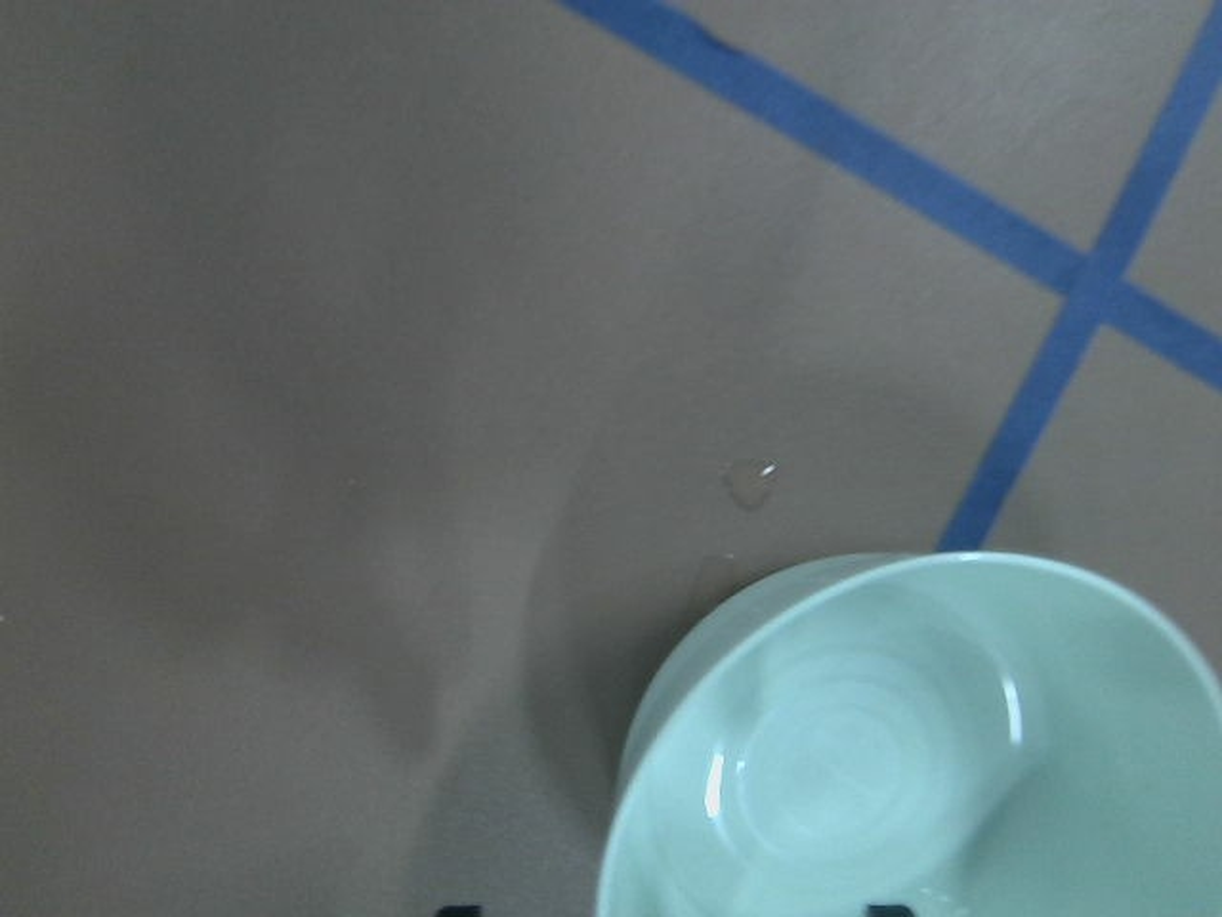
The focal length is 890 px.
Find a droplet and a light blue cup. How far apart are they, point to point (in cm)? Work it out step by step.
Droplet: pixel (749, 478), depth ≈ 18.8 cm
Light blue cup: pixel (940, 734), depth ≈ 19.7 cm
Gap across the image ≈ 7.2 cm
Depth gap = 19.7 - 18.8 = 0.9 cm
Distance = √(gap across the image² + depth gap²) = √(7.2² + 0.9²) = 7.3 cm
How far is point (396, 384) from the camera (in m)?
0.175
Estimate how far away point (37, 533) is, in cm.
17.0
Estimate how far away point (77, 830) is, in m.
0.179
